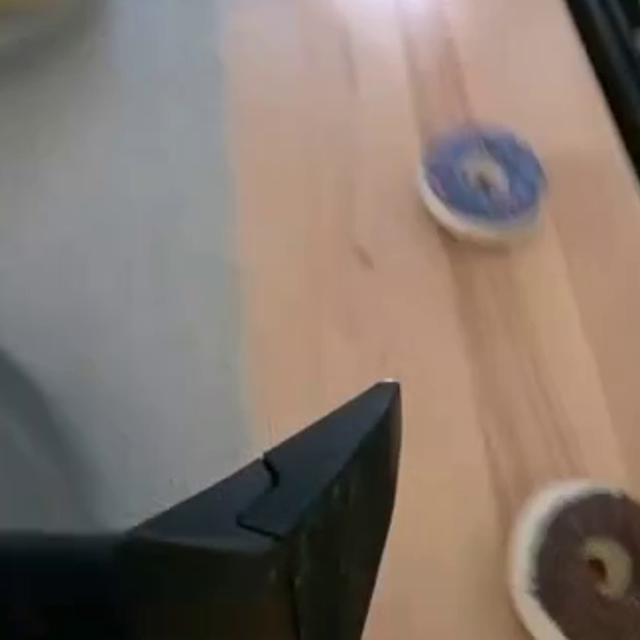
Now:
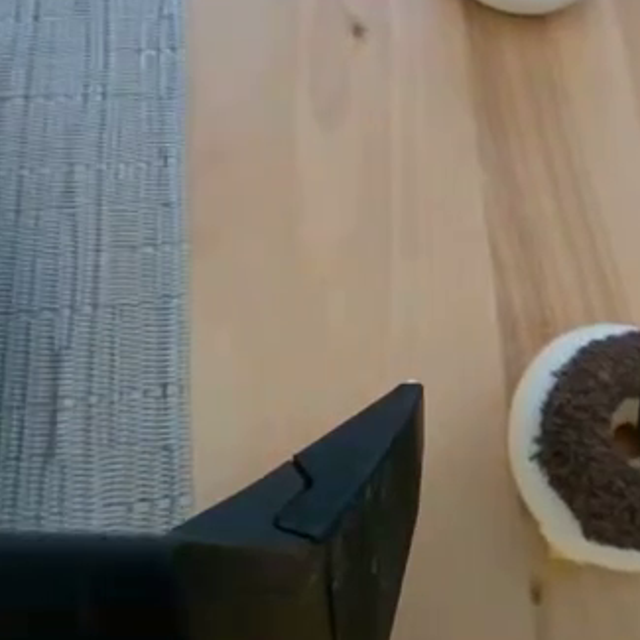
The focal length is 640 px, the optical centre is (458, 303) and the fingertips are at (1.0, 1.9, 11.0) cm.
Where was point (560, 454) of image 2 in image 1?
[551, 590]
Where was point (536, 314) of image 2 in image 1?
[518, 474]
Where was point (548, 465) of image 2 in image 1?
[542, 598]
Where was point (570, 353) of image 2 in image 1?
[547, 505]
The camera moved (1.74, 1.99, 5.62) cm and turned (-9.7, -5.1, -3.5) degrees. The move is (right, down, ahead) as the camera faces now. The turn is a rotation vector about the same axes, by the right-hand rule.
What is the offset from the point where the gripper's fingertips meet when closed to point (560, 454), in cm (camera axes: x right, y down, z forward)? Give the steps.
Match in image 1: (551, 590)
Lens distortion: small
Without the rotation = (551, 590) rotated by (9.7, 5.1, 3.5) degrees = (589, 478)
Parallax in x = 589 - 560 = 29 px
Pixels from centre = 589 - 458 = 131 px
Depth = (focal length × move right - pixels from centre × move ahead) / parallax = (640 × 1.74 - 131 × 5.62) / 29 = (1113.6 - 736.22) / 29 = 377.38 / 29 = 13.0 cm
Right of the camera = (x - centre x) × depth / focal length = (560 - 458) × 13.0 / 640 = 2.1 cm
Down from the camera = (y - centre y) × depth / focal length = (454 - 303) × 13.0 / 640 = 3.1 cm
Offset = (right, down, depth) - fingertips = (2.1, 3.1, 13.0) - (1.0, 1.9, 11.0) = (1.1, 1.2, 2.0) cm
Between the fingers? maybe
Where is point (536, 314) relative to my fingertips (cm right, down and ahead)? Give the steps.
Match in image 1: (518, 474)
Lens distortion: small
Without the rotation = (518, 474) rotated by (9.7, 5.1, 3.5) degrees = (566, 368)
Parallax in y = 368 - 314 = 54 px
Pixels from centre = 368 - 303 = 65 px
Depth = (focal length × move down - pixels from centre × move ahead) / parallax = (640 × 1.99 - 65 × 5.62) / 54 = (1273.6 - 365.3) / 54 = 908.3 / 54 = 16.8 cm
Right of the camera = (x - centre x) × depth / focal length = (536 - 458) × 16.8 / 640 = 2.0 cm
Down from the camera = (y - centre y) × depth / focal length = (314 - 303) × 16.8 / 640 = 0.3 cm
Offset = (right, down, depth) - fingertips = (2.0, 0.3, 16.8) - (1.0, 1.9, 11.0) = (1.0, -1.6, 5.8) cm
Between the fingers? no
